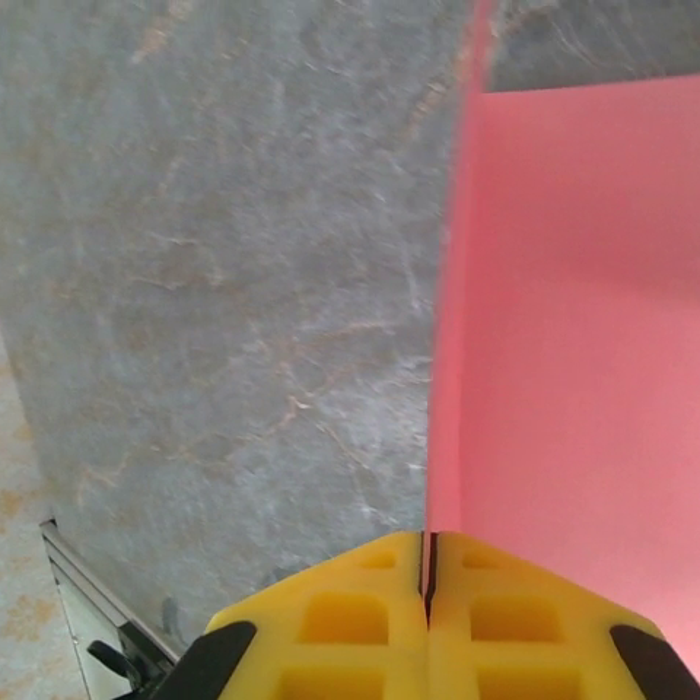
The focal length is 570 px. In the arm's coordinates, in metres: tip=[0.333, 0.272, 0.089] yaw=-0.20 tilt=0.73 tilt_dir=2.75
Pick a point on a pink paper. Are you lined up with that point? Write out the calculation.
Pink paper: at (662, 411)
Spot straight below the gripper: (616, 418)
Offset right in the picture ≈ 0.010 m
Offset up in the picture ≈ 0.005 m
Picture right, in the arm's axes = (cos(yaw), sin(yaw)) = (cos(-0.20), sin(-0.20)) = (0.980, -0.199)
Picture up, in the arm's axes = (-sin(yaw), cos(yaw)) = (0.199, 0.980)
Move = offset right · picture right + offset up · picture up = 0.010 · (0.980, -0.199) + 0.005 · (0.199, 0.980) = (0.011, 0.003) m
Goal = tip + move = (0.333, 0.272) + (0.011, 0.003) = (0.344, 0.275) m
Distance to move = √(0.011² + 0.003²) = 0.011 m
Lined up (within 0.02 m)? 0.011 < 0.02, so yes
